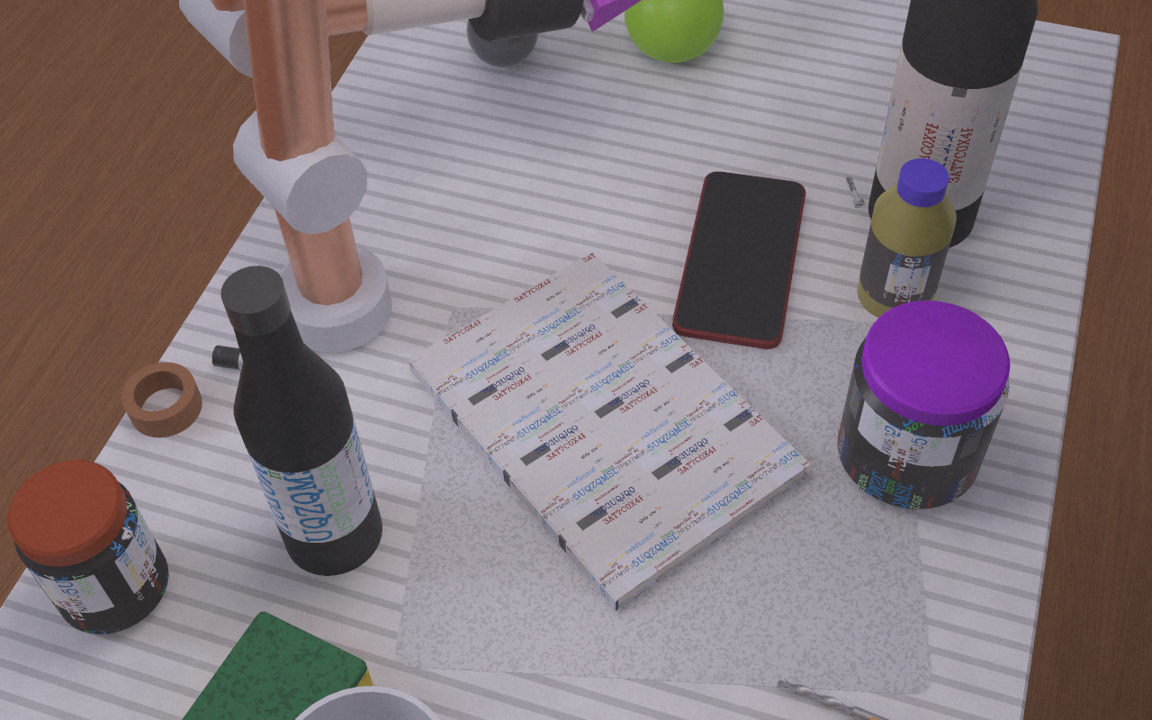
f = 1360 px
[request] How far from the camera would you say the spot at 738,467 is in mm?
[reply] I'd estimate 839 millimeters.
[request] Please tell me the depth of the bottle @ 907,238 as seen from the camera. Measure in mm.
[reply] Close to 859 millimeters.
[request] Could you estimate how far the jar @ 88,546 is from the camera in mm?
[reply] Roughly 727 millimeters from the viewpoint.
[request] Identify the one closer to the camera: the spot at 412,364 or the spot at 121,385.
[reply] The spot at 412,364 is closer.
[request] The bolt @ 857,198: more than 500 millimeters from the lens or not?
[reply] yes
